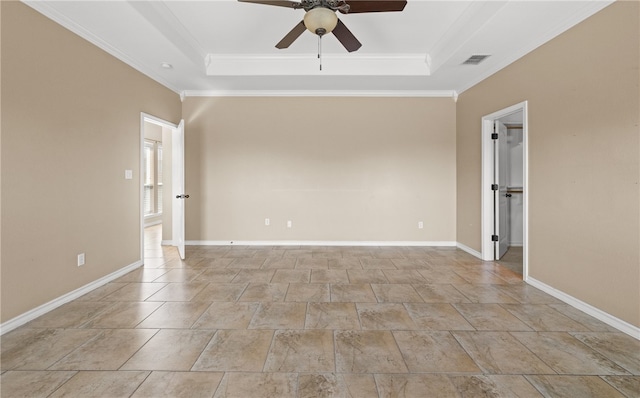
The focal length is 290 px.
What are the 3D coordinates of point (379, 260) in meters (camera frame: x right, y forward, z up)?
(0.91, 4.50, -0.94)

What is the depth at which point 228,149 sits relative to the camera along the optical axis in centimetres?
548

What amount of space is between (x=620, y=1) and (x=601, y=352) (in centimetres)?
277

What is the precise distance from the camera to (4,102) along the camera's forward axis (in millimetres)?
2354

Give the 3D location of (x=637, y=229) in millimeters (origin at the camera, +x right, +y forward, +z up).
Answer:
(2485, 2293, -239)

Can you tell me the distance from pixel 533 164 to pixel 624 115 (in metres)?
1.03

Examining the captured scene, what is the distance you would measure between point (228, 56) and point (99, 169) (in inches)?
96.0

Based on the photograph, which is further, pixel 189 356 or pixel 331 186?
pixel 331 186

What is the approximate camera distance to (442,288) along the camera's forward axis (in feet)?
10.8

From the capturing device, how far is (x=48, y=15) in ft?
8.91

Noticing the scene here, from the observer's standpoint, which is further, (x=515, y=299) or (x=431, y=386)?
(x=515, y=299)

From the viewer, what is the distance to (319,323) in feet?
8.13

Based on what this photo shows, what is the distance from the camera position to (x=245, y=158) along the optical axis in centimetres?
549

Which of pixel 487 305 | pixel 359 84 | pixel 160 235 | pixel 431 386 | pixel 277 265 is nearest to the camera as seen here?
pixel 431 386

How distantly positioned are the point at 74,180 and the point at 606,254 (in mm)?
5095

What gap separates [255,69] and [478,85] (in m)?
3.53

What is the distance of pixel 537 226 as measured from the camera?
3.33 m

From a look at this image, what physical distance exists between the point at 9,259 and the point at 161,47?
272cm

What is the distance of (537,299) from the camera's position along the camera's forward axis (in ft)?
9.84

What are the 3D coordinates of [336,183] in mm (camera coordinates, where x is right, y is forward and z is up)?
(310, 5508, 291)

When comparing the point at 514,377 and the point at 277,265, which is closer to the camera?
the point at 514,377

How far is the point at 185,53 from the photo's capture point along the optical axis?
3857 mm

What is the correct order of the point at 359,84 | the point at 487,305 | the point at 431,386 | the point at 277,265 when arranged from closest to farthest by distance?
the point at 431,386, the point at 487,305, the point at 277,265, the point at 359,84
